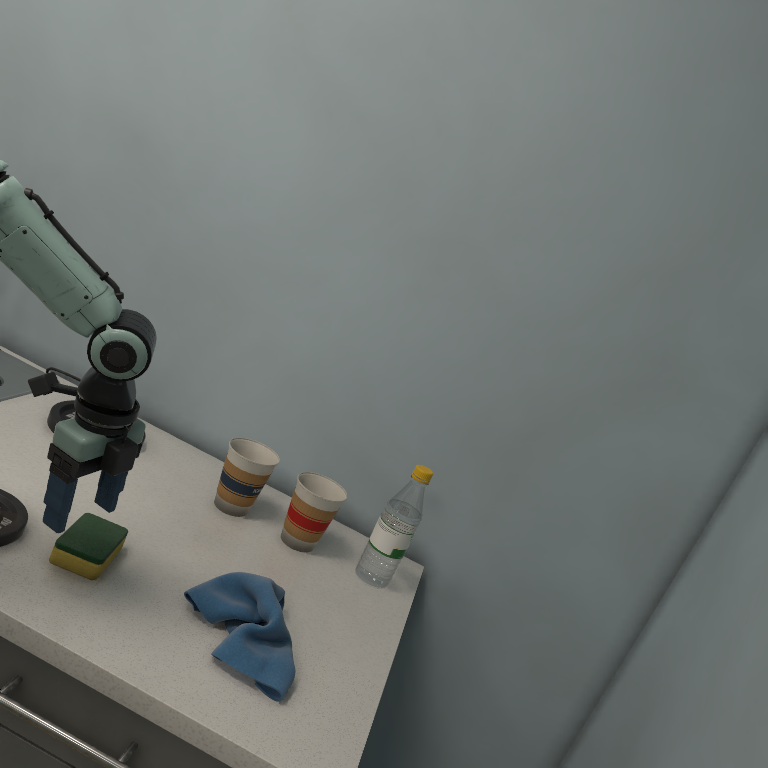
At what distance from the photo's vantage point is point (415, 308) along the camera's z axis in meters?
1.301

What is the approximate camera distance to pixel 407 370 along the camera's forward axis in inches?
52.06

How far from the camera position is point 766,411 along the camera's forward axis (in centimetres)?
121.8

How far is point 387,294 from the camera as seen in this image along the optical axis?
1.307 meters

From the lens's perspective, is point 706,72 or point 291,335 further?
point 291,335

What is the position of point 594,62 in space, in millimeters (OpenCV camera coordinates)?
(342, -522, 1182)

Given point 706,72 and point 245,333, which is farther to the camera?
point 245,333

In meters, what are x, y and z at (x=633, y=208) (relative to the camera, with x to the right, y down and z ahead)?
(0.413, -0.291, 1.206)

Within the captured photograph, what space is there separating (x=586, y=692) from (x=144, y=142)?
4.299 feet

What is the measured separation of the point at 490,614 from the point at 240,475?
547mm

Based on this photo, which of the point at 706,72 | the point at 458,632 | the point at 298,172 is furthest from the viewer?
the point at 458,632

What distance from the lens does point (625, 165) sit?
119.8 cm

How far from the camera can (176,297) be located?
138.4 cm

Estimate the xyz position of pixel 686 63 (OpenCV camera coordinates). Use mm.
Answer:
(481, -509, 1157)

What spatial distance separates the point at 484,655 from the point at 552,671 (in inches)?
5.04

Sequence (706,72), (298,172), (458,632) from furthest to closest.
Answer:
(458,632) → (298,172) → (706,72)

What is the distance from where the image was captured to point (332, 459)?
1377mm

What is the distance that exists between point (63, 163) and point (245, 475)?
2.328 feet

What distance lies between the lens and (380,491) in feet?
4.494

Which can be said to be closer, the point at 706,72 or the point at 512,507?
the point at 706,72

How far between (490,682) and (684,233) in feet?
2.916

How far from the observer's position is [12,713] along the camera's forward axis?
34.60 inches

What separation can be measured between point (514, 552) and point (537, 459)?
0.597 feet
